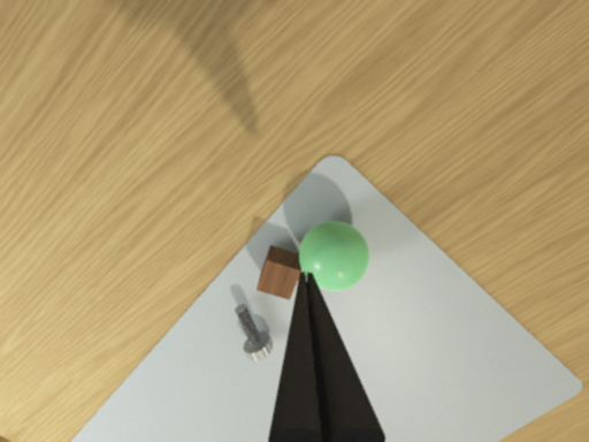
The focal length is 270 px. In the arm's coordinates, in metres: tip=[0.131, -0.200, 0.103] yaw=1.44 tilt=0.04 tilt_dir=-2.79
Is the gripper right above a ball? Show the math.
Ball: pixel (335, 254)
Where the gripper would land: (302, 226)
Offset right in the image ≈ 0.022 m
Offset up in the image ≈ -0.001 m
Image right, in the arm's axes = (cos(yaw), sin(yaw)) = (cos(1.44), sin(1.44)) = (0.130, 0.991)
Image up, in the arm's axes = (-sin(yaw), cos(yaw)) = (-0.991, 0.130)
Move = offset right · image right + offset up · image up = 0.022 · (0.130, 0.991) + (-0.001) · (-0.991, 0.130) = (0.004, 0.022) m
Goal = tip + move = (0.131, -0.200) + (0.004, 0.022) = (0.135, -0.178) m
Length of the move = √(0.004² + 0.022²) = 0.022 m
Lined up (within 0.02 m)? 0.022 ≥ 0.02, so no
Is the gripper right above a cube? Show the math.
Cube: pixel (280, 273)
Where the gripper would land: (302, 226)
Offset right in the image ≈ -0.018 m
Offset up in the image ≈ -0.031 m
Image right, in the arm's axes = (cos(yaw), sin(yaw)) = (cos(1.44), sin(1.44)) = (0.130, 0.991)
Image up, in the arm's axes = (-sin(yaw), cos(yaw)) = (-0.991, 0.130)
Move = offset right · image right + offset up · image up = -0.018 · (0.130, 0.991) + (-0.031) · (-0.991, 0.130) = (0.028, -0.022) m
Goal = tip + move = (0.131, -0.200) + (0.028, -0.022) = (0.159, -0.222) m
Length of the move = √(0.028² + (-0.022)²) = 0.036 m
Lined up (within 0.02 m)? 0.036 ≥ 0.02, so no
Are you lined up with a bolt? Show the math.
Bolt: pixel (257, 341)
Where the gripper would land: (302, 226)
Offset right in the image ≈ -0.042 m
Offset up in the image ≈ -0.113 m
Image right, in the arm's axes = (cos(yaw), sin(yaw)) = (cos(1.44), sin(1.44)) = (0.130, 0.991)
Image up, in the arm's axes = (-sin(yaw), cos(yaw)) = (-0.991, 0.130)
Move = offset right · image right + offset up · image up = -0.042 · (0.130, 0.991) + (-0.113) · (-0.991, 0.130) = (0.107, -0.056) m
Goal = tip + move = (0.131, -0.200) + (0.107, -0.056) = (0.238, -0.256) m
Length of the move = √(0.107² + (-0.056)²) = 0.121 m
Lined up (within 0.02 m)? 0.121 ≥ 0.02, so no
